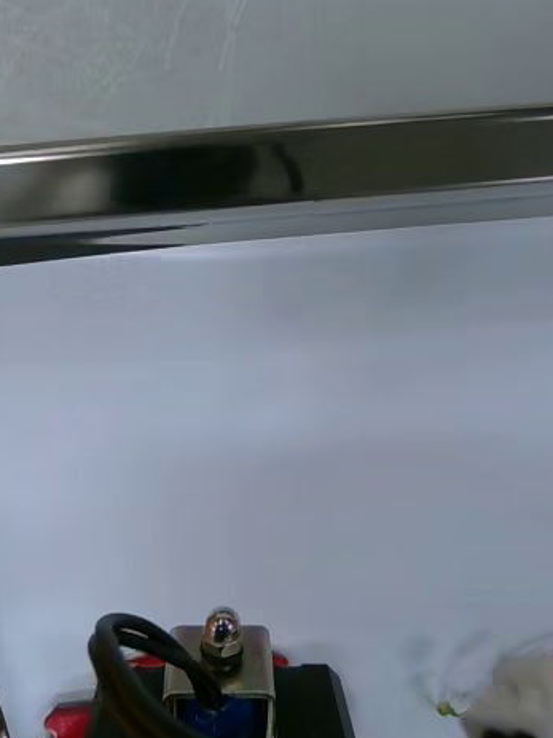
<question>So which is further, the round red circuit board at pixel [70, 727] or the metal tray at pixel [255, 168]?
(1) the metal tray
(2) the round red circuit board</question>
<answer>(2)</answer>
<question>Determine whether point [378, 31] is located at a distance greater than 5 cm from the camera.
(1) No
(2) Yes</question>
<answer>(2)</answer>
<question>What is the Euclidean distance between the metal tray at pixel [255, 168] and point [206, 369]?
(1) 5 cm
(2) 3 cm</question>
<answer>(1)</answer>
